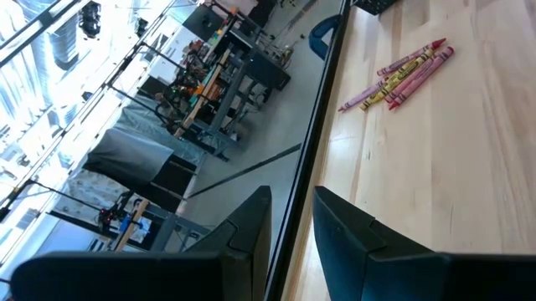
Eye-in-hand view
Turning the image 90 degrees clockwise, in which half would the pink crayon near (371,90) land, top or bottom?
bottom
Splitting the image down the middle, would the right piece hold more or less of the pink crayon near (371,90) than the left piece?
more
